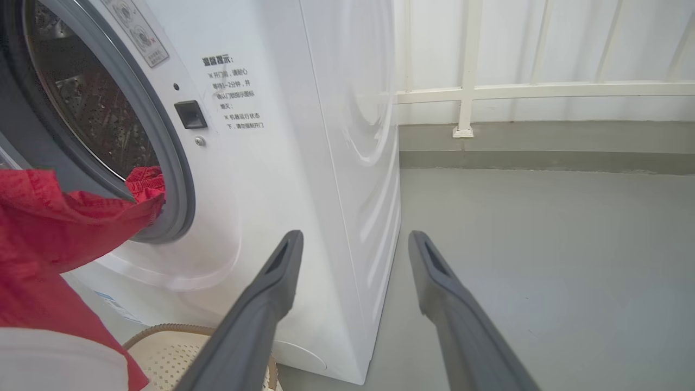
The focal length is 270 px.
- front-most of pixel x=533, y=212, pixel x=81, y=112: Pixel x=81, y=112.
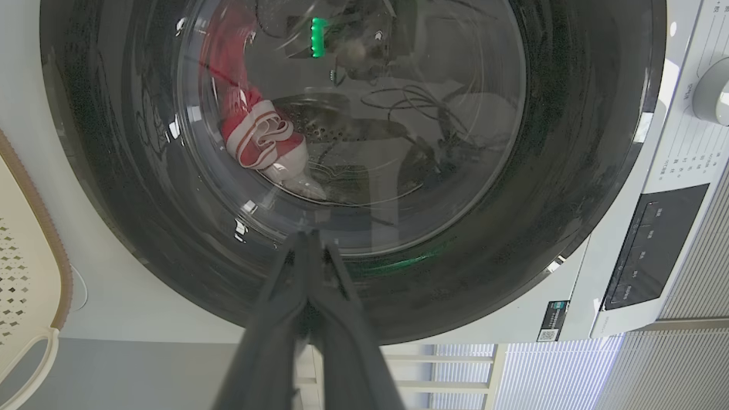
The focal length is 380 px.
- front-most of pixel x=62, y=2, the white knob seen at x=726, y=91: Pixel x=62, y=2.
